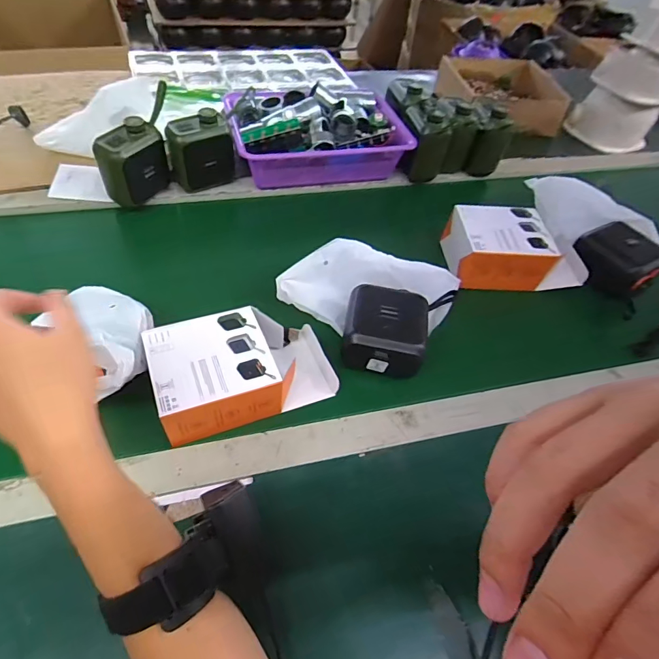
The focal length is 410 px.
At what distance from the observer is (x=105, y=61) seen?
3.882ft

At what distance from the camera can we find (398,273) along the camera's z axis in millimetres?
498

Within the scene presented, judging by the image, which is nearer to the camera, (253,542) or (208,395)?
(253,542)

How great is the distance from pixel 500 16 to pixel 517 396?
156.5 centimetres

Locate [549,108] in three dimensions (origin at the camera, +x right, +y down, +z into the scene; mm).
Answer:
(404, -406, 817)

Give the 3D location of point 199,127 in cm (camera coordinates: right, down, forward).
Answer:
(-18.5, -28.2, 58.4)

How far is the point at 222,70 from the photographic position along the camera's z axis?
2.801 ft

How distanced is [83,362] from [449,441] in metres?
0.324

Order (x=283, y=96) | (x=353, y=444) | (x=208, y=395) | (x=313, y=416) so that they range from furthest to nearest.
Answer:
(x=283, y=96), (x=313, y=416), (x=353, y=444), (x=208, y=395)

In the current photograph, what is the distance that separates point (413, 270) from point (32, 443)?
1.355ft

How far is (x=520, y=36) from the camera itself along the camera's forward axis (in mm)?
1422

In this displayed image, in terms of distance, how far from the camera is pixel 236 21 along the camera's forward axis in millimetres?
1760

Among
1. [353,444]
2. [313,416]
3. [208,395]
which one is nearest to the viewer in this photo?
[208,395]

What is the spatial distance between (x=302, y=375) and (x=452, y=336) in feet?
0.913

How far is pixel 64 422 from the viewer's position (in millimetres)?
213

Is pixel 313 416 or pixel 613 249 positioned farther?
pixel 613 249

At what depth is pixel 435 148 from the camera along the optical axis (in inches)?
26.24

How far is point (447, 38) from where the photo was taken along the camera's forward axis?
5.015 feet

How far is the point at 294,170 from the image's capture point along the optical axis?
0.641 m

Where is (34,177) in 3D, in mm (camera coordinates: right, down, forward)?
(-472, -240, 640)

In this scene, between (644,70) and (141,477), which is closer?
(141,477)

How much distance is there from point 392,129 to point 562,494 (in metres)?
0.635

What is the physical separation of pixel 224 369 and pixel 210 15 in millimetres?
1897
